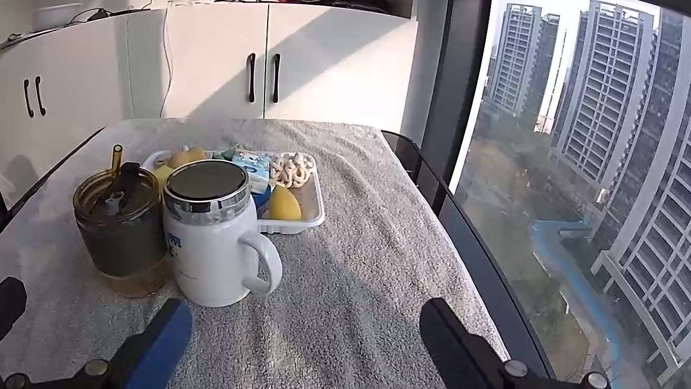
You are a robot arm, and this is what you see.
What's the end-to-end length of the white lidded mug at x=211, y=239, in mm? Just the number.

143

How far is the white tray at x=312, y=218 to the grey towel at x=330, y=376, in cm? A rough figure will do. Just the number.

20

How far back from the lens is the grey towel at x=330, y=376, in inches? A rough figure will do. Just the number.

10

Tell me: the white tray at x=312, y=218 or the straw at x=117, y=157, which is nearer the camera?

straw

